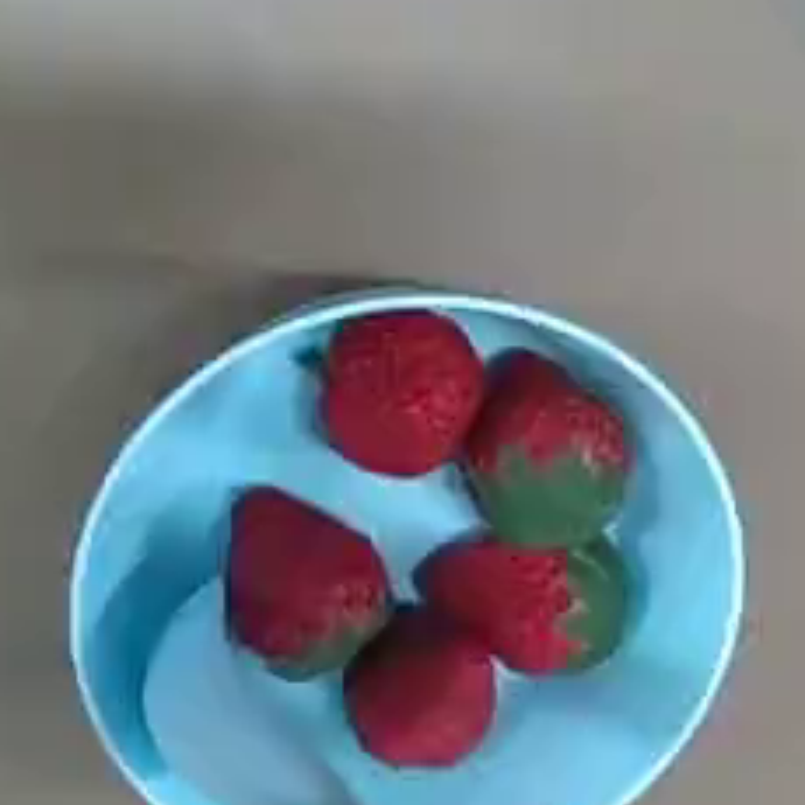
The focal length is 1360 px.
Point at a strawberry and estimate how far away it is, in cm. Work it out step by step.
Pixel: (302, 586)
Edges: (229, 557), (376, 631)
Apparent size = √((376 - 229)² + (631 - 557)²) = 165 px
Physical size ≈ 3.1 cm
Distance from the camera = focal length × physical size / apparent size = 1360 × 3.1 / 165 = 25.6 cm
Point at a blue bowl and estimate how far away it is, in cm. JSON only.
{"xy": [575, 743], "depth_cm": 27.3}
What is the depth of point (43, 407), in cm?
26.0
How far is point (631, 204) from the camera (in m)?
0.269
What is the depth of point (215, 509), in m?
0.262
